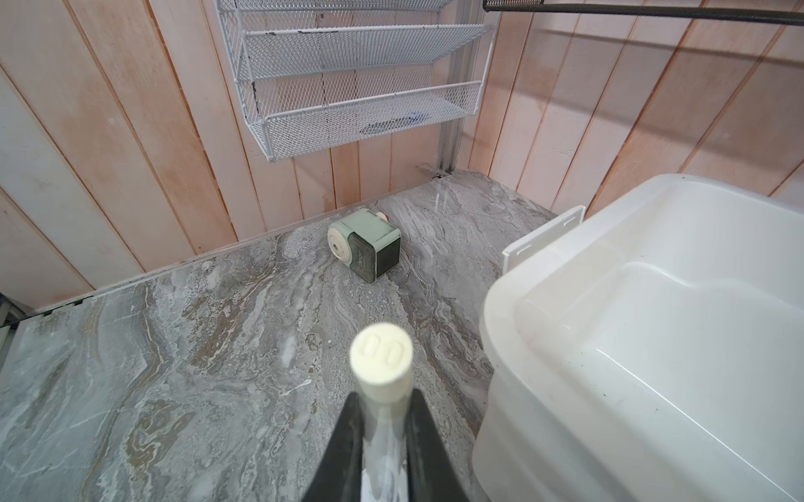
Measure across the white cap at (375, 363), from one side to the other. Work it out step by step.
Actual size ≈ 1.4 cm
Edges: (349, 363), (411, 363)
Apparent size = 411 - 349 = 62 px
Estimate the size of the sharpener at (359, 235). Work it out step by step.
Actual size ≈ 8.6 cm
Edges: (343, 218), (391, 267)
Apparent size = √((391 - 343)² + (267 - 218)²) = 69 px
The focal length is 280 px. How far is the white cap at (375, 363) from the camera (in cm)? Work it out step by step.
Depth = focal length × actual size / apparent size = 280 × 1.4 / 62 = 6.3 cm
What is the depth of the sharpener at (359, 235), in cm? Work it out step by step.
Depth = focal length × actual size / apparent size = 280 × 8.6 / 69 = 34.9 cm
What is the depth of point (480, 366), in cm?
28.2
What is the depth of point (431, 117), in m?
0.408
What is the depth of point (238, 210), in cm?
46.3
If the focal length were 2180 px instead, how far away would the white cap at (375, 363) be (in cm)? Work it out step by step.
Depth = focal length × actual size / apparent size = 2180 × 1.4 / 62 = 49.2 cm
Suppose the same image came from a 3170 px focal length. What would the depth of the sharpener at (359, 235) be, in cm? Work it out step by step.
Depth = focal length × actual size / apparent size = 3170 × 8.6 / 69 = 395.1 cm
